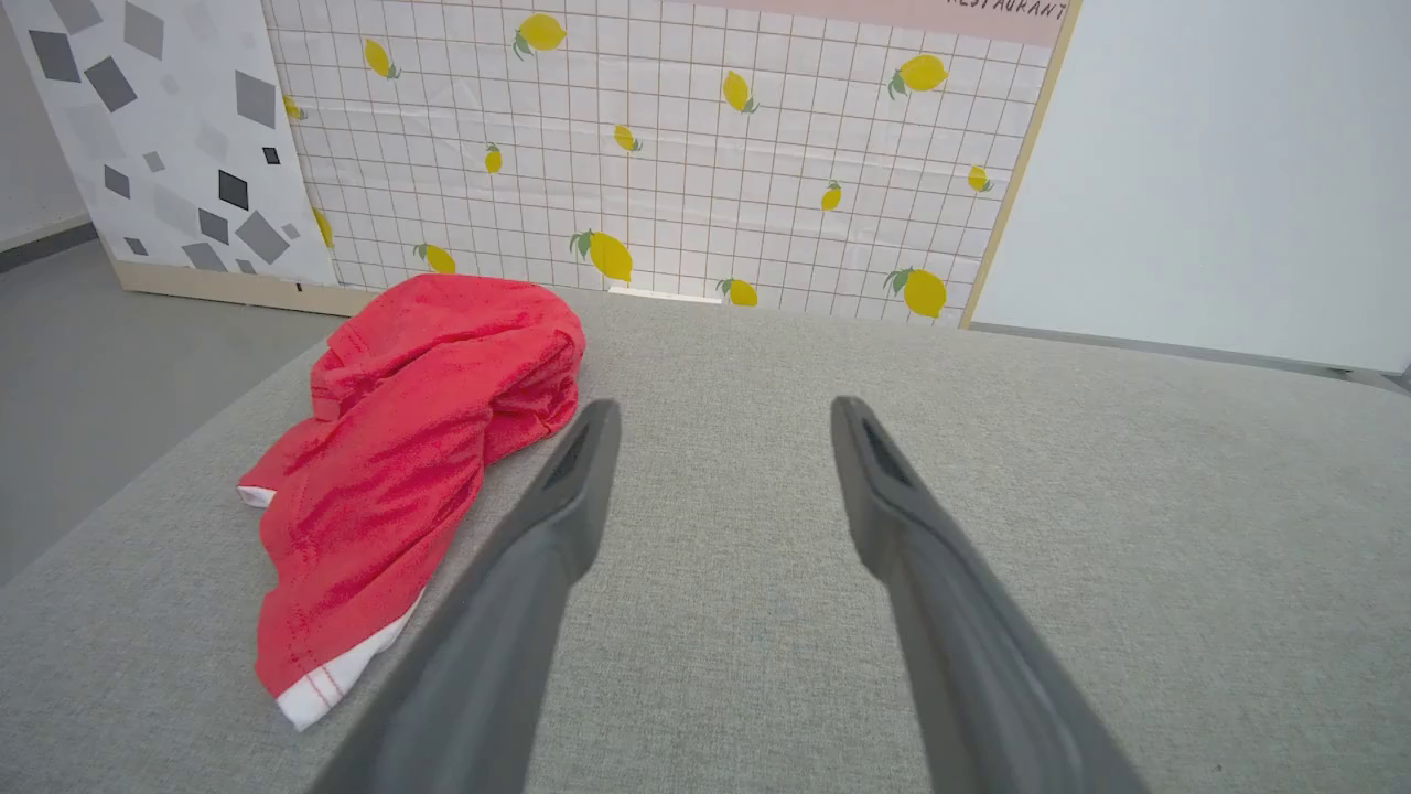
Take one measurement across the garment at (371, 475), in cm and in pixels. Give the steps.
True span ≈ 24.1 cm
Edges: (260, 614), (526, 283)
Span in pixels = √((526 - 260)² + (614 - 283)²) = 425 px
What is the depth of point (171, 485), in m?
0.281
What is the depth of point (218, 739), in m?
0.188
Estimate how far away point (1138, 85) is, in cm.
94.4
